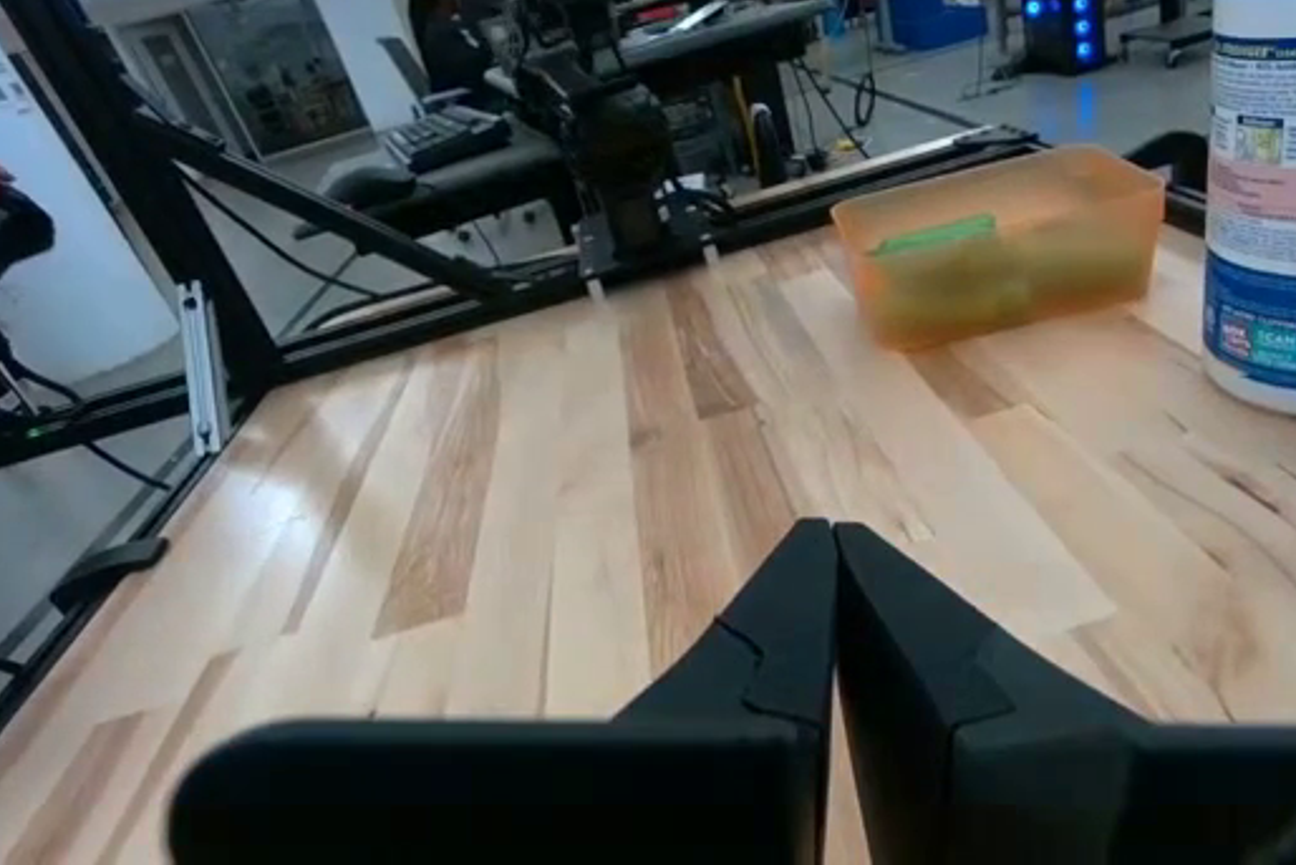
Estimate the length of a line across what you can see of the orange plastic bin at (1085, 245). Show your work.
Real span: about 18.2 cm
Edge pixels: (854, 283), (1163, 207)
Apparent span = sqrt((1163 - 854)^2 + (283 - 207)^2) = 318 px
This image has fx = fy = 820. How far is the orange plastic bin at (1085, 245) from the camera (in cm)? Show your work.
Distance = focal length * real span / apparent span = 820 * 18.2 / 318 = 46.9 cm
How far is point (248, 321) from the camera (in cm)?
70.5
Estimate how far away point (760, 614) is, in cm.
7.7
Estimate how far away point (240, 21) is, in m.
4.22
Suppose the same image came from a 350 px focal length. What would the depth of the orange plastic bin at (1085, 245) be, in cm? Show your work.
Distance = focal length * real span / apparent span = 350 * 18.2 / 318 = 20.0 cm
